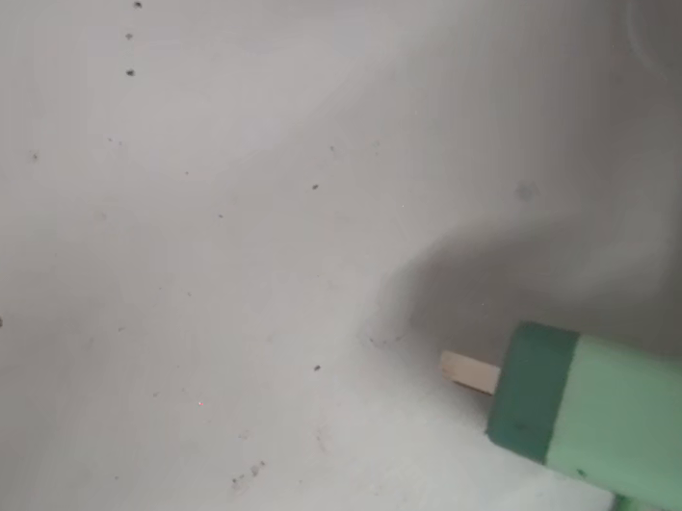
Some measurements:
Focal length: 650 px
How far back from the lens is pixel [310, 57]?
I'd say 19.7 centimetres.

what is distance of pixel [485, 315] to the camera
Depth: 18.7 centimetres.

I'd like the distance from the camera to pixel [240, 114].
Close to 19.3 centimetres.

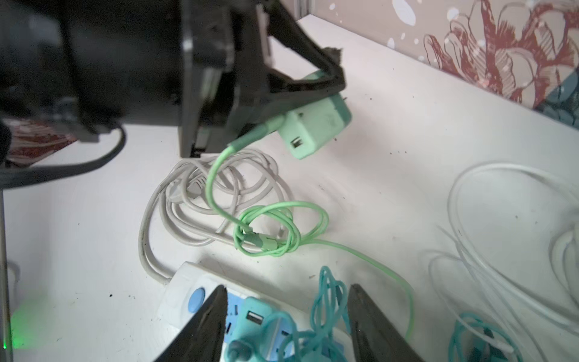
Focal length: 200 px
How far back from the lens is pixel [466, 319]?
I'd say 19.7 centimetres.

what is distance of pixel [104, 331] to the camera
Depth: 21.7 centimetres.

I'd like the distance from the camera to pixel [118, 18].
Close to 7.1 centimetres.

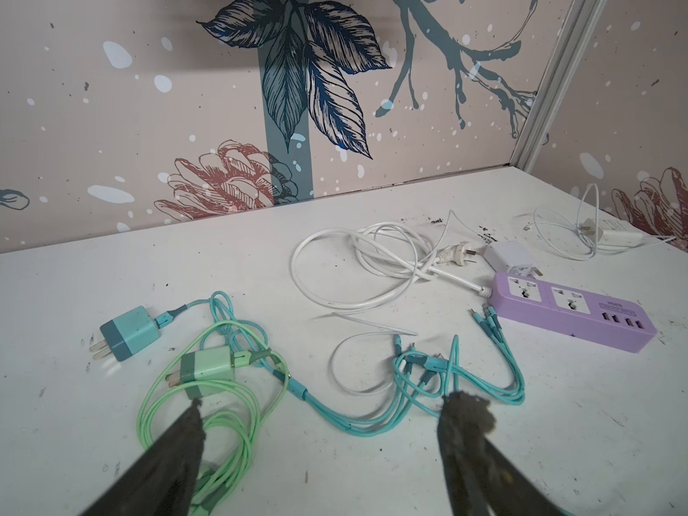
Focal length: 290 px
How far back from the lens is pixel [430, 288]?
I'd say 42.0 centimetres.

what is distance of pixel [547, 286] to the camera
Depth: 39.2 centimetres.

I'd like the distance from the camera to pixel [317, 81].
Close to 51.4 centimetres.

